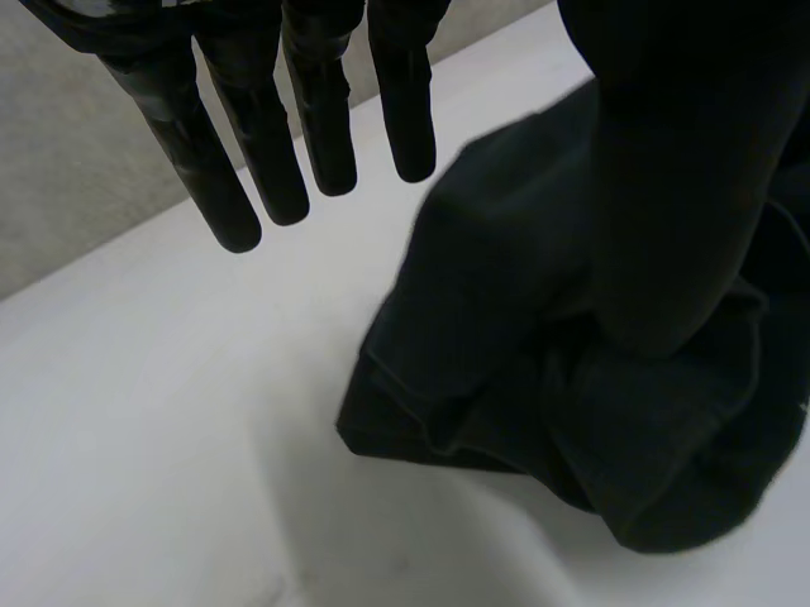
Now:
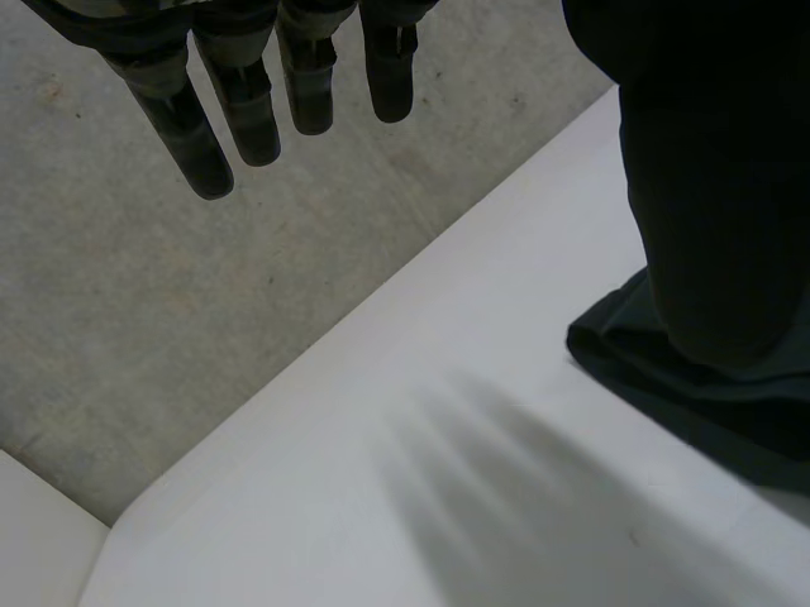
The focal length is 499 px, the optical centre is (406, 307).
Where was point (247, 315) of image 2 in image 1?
[148, 135]
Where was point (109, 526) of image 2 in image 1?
out of view
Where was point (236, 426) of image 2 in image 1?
[123, 247]
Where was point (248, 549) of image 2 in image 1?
[142, 341]
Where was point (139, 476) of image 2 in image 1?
[3, 281]
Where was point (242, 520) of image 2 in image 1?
[134, 319]
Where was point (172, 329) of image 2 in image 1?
[59, 129]
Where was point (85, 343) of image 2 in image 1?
out of view
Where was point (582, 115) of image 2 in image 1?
[520, 21]
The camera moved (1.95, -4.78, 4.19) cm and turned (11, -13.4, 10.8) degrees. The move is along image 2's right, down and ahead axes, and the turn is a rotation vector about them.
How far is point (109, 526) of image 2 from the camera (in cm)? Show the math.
Same point in image 1: out of view, so can't triangulate
Estimated depth ≈ 62.9 cm
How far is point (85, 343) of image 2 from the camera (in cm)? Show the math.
Same point in image 1: out of view, so can't triangulate
Estimated depth ≈ 58.6 cm
